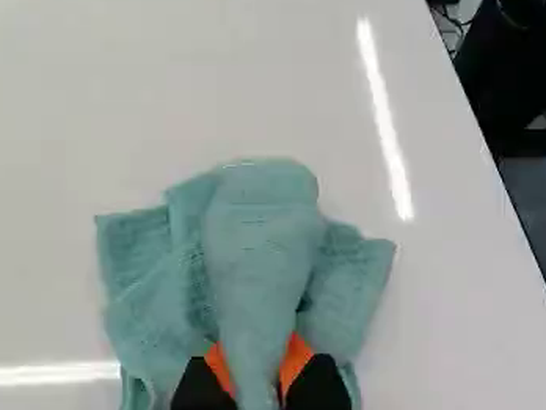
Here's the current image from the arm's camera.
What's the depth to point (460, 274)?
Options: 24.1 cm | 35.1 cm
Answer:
24.1 cm
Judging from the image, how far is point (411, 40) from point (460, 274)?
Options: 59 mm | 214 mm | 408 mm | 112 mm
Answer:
214 mm
